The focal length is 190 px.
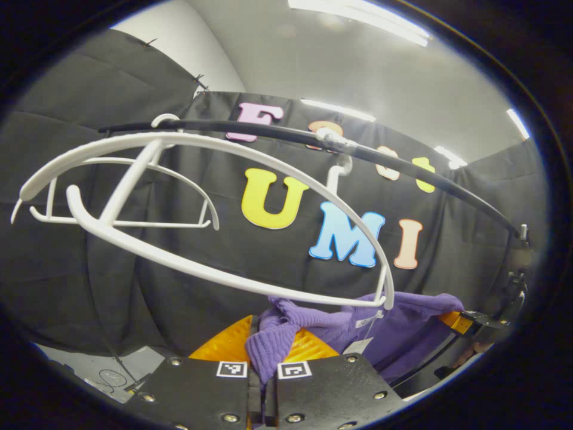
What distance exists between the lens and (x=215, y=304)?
77.0 centimetres

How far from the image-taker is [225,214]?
904mm

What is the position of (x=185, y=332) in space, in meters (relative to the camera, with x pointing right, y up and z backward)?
(-0.502, -0.714, -0.715)

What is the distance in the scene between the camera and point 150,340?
0.661 meters

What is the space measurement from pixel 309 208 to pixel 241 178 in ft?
1.282

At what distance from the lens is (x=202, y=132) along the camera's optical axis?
3.141 feet

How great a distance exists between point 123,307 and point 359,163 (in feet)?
5.191

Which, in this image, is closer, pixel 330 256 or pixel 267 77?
pixel 330 256

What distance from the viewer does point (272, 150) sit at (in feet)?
3.279

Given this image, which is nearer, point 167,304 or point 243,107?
point 167,304

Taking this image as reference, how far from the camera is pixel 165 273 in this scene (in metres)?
0.768

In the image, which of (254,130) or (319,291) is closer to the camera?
(254,130)

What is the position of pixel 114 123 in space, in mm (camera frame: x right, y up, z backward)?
(-796, 521, -517)

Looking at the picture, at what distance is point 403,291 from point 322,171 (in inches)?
35.14

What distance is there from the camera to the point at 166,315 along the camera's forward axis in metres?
0.723

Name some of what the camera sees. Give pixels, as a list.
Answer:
- black clothes rail (413, 166)
- purple knitted garment (389, 334)
- collar label (367, 321)

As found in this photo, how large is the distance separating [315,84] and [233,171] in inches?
99.10

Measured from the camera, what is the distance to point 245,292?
79.9cm
